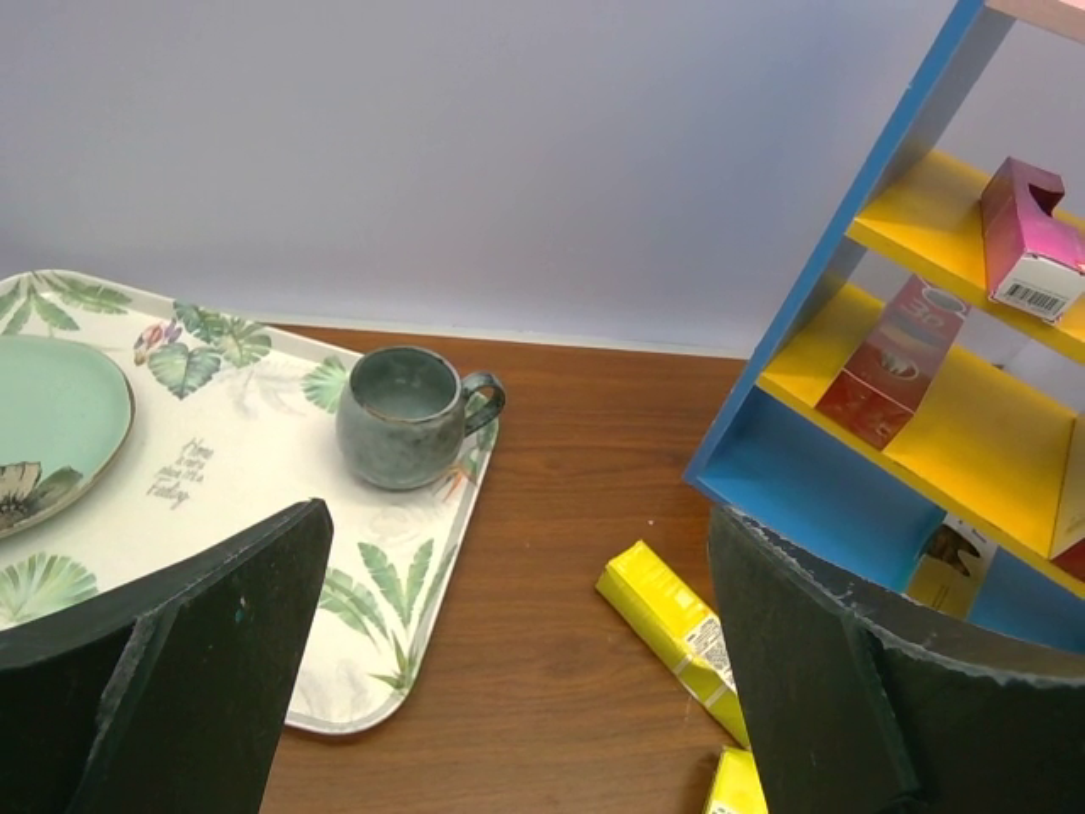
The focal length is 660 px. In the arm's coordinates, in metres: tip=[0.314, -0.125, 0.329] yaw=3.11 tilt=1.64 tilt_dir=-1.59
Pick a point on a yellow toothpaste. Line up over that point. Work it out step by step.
Yellow toothpaste: at (646, 592)
Where the gripper would land: below the image
Error right in the image ~ 0.137 m
Error up in the image ~ 0.157 m
Image right, in the arm's axes = (cos(yaw), sin(yaw)) = (cos(3.11), sin(3.11)) = (-1.000, 0.032)
Image up, in the arm's axes = (-sin(yaw), cos(yaw)) = (-0.032, -1.000)
Move = error right * image right + error up * image up = 0.137 * (-1.000, 0.032) + 0.157 * (-0.032, -1.000) = (-0.142, -0.153) m
Target = tip + move = (0.314, -0.125) + (-0.142, -0.153) = (0.172, -0.278) m
Length of the move = sqrt((-0.142)**2 + (-0.153)**2) = 0.209 m
Already lined up (within 0.02 m)? 0.209 >= 0.02, so no
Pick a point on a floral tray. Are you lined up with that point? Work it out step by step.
Floral tray: at (231, 441)
Where the gripper would land: below the image
Error right in the image ~ -0.182 m
Error up in the image ~ 0.263 m
Image right, in the arm's axes = (cos(yaw), sin(yaw)) = (cos(3.11), sin(3.11)) = (-1.000, 0.032)
Image up, in the arm's axes = (-sin(yaw), cos(yaw)) = (-0.032, -1.000)
Move = error right * image right + error up * image up = -0.182 * (-1.000, 0.032) + 0.263 * (-0.032, -1.000) = (0.174, -0.269) m
Target = tip + move = (0.314, -0.125) + (0.174, -0.269) = (0.488, -0.394) m
Length of the move = sqrt(0.174**2 + (-0.269)**2) = 0.320 m
Lined up (within 0.02 m)? 0.320 >= 0.02, so no
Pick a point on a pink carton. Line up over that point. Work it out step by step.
Pink carton: at (1034, 253)
Where the gripper would land: below the image
Error right in the image ~ 0.269 m
Error up in the image ~ 0.212 m
Image right, in the arm's axes = (cos(yaw), sin(yaw)) = (cos(3.11), sin(3.11)) = (-1.000, 0.032)
Image up, in the arm's axes = (-sin(yaw), cos(yaw)) = (-0.032, -1.000)
Move = error right * image right + error up * image up = 0.269 * (-1.000, 0.032) + 0.212 * (-0.032, -1.000) = (-0.276, -0.203) m
Target = tip + move = (0.314, -0.125) + (-0.276, -0.203) = (0.038, -0.328) m
Length of the move = sqrt((-0.276)**2 + (-0.203)**2) = 0.343 m
Already lined up (within 0.02 m)? 0.343 >= 0.02, so no
